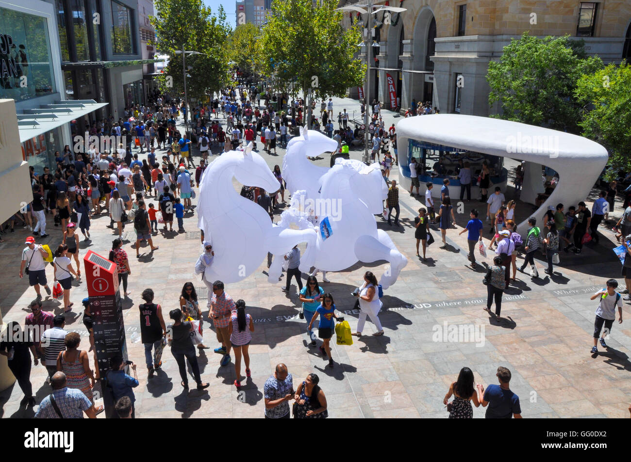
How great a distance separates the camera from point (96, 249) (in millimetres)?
14562

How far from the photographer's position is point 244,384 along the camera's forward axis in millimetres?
8344

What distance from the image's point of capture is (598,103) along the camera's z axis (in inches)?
731

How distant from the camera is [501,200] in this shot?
50.3ft

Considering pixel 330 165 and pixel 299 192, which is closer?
pixel 299 192

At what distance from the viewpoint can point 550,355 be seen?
9.24m

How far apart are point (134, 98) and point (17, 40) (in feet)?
92.1

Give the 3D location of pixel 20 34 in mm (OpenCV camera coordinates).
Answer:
(-11326, -7569, 20031)

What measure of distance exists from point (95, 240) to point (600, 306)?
13092mm

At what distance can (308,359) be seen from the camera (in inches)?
358

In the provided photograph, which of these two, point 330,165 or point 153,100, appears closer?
point 330,165

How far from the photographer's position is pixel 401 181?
2125 cm

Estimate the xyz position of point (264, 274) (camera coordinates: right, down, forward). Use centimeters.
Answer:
(-127, 108, 1293)

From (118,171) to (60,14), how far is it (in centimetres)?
1714

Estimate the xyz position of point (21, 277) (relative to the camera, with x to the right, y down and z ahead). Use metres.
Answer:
(-6.12, 0.97, 10.84)

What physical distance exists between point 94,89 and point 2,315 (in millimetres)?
26964

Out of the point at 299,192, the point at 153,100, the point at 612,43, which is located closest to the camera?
the point at 299,192

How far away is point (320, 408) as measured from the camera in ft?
20.2

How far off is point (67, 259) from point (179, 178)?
6958 millimetres

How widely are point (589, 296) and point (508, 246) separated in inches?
86.3

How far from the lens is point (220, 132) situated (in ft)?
94.4

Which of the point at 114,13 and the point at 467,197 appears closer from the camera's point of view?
the point at 467,197

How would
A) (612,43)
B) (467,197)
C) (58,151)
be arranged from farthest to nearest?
(612,43)
(58,151)
(467,197)
